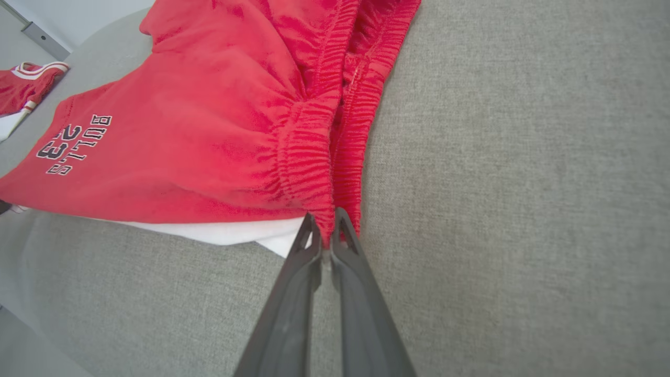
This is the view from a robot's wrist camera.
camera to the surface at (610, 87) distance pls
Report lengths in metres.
0.11
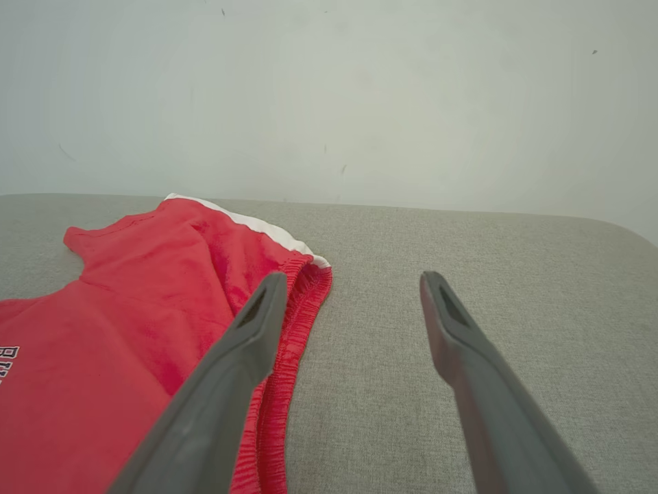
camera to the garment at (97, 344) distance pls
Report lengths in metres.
0.24
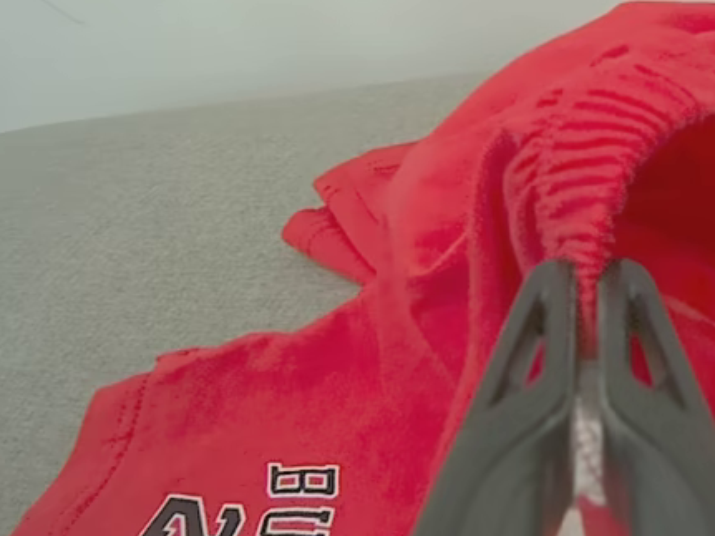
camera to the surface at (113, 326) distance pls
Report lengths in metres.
0.35
